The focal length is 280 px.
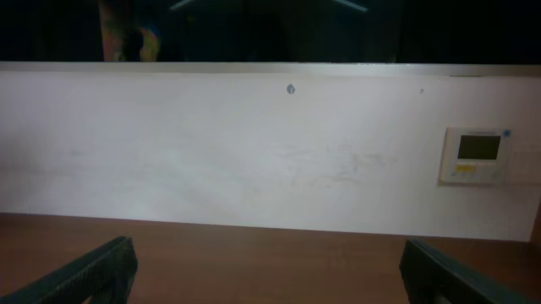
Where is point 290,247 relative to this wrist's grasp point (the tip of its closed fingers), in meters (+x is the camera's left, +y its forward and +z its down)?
(-0.048, 0.496, 0.172)

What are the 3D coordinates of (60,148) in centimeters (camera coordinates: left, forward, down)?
(51.6, 67.5, -0.7)

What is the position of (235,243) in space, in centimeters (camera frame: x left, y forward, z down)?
(7.2, 60.2, 20.4)

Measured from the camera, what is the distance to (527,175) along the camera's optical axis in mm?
590

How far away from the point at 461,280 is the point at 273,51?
591mm

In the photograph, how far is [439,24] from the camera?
560 mm

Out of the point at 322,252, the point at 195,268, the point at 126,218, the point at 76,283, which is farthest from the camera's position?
the point at 126,218

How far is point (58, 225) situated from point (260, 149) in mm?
526

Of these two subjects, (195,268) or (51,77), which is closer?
(195,268)

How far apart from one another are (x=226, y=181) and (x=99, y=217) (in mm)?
358

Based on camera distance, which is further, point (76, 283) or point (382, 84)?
point (382, 84)

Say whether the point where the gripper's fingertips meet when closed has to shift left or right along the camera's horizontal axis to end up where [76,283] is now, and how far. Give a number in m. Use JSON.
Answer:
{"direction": "left", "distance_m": 0.047}

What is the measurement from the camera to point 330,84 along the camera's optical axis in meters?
0.59

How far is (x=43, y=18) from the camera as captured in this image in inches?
24.91

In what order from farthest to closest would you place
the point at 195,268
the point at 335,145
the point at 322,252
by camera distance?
the point at 335,145 > the point at 322,252 > the point at 195,268

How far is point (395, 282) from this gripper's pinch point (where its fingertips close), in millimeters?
495

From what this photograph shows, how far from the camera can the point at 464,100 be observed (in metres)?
0.57

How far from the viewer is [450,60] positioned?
0.57 metres

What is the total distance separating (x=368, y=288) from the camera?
47.0cm

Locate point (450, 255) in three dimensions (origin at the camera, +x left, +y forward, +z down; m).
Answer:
(-0.384, 0.569, 0.219)

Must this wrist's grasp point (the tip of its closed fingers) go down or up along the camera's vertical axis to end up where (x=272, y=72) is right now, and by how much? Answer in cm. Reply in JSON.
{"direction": "up", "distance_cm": 20.5}

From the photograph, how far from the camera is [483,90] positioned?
0.56 metres

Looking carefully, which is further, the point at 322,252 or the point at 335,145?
the point at 335,145

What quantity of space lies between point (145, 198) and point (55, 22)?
46.3cm

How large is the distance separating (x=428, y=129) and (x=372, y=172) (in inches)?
5.91

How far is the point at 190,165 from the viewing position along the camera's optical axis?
655mm

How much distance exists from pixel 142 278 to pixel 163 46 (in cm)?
48.4
